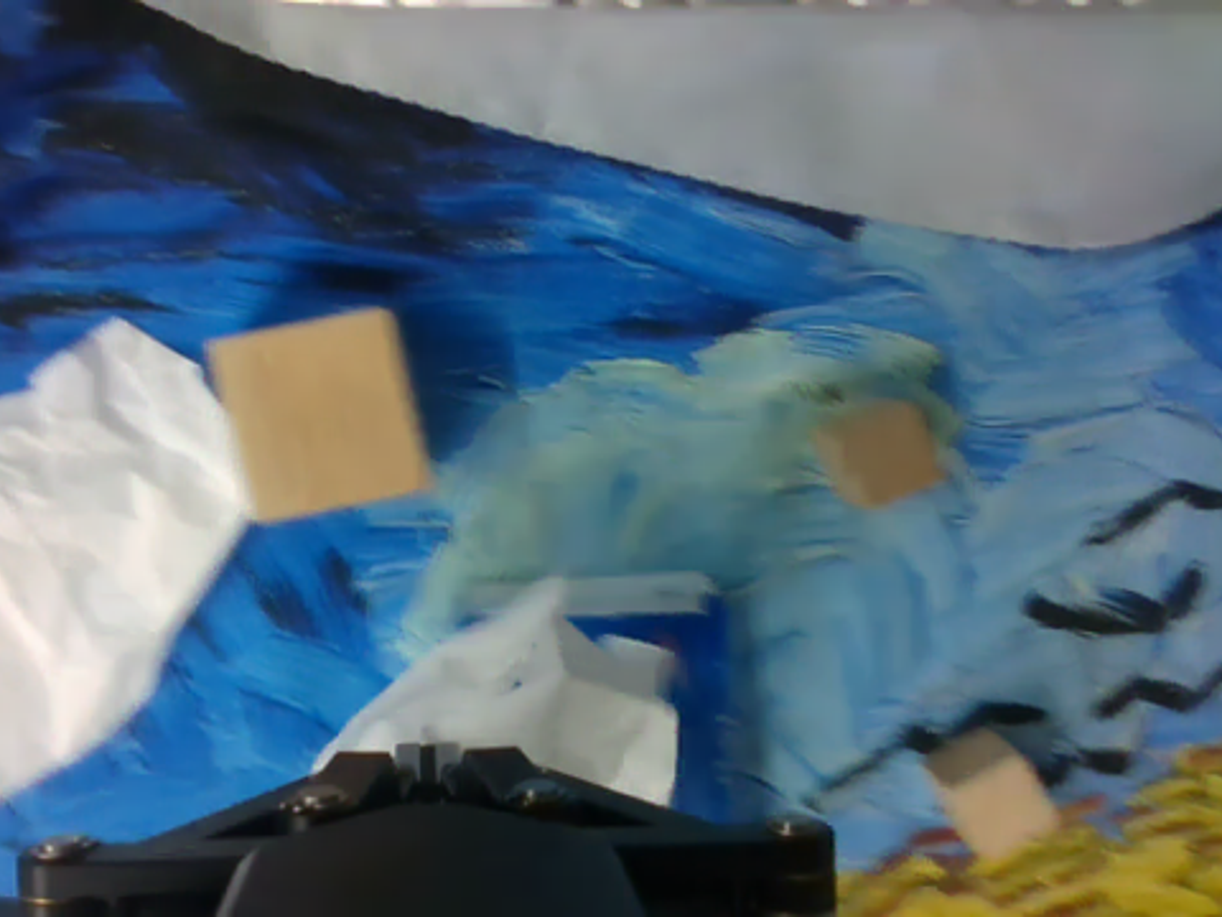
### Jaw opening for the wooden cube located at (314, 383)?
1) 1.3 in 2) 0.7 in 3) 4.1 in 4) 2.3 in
4

